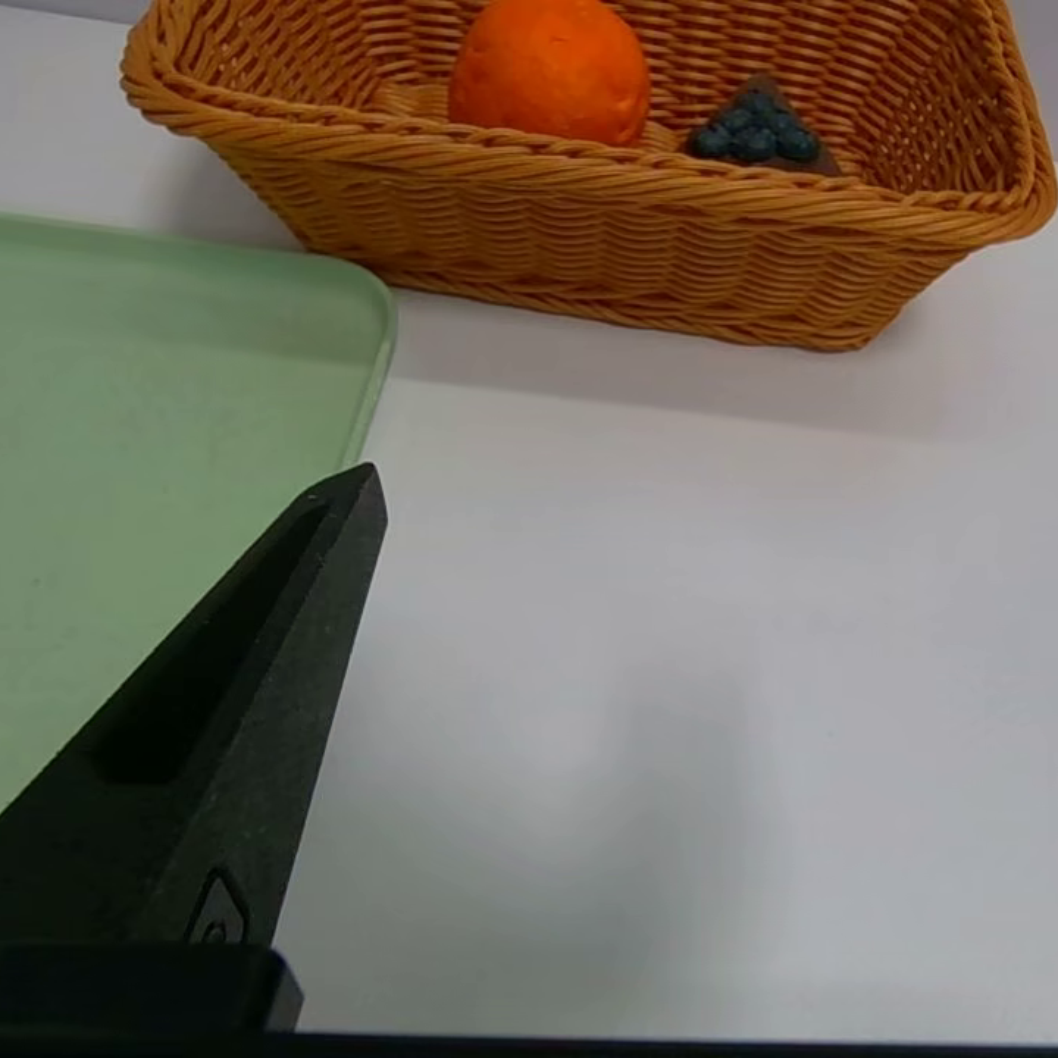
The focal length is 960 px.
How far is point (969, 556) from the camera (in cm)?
32.6
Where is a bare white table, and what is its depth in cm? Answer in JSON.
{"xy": [741, 661], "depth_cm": 28.9}
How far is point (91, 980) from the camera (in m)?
0.060
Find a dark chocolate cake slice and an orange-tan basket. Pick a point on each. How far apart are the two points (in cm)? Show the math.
Dark chocolate cake slice: at (761, 137), depth ≈ 34.6 cm
Orange-tan basket: at (597, 252), depth ≈ 33.3 cm
Offset in the image plane ≈ 7.4 cm
Depth offset = 34.6 − 33.3 = 1.3 cm
Distance = √(offset in the image plane² + depth offset²) = √(7.4² + 1.3²) = 7.5 cm
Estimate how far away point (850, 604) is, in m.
0.307
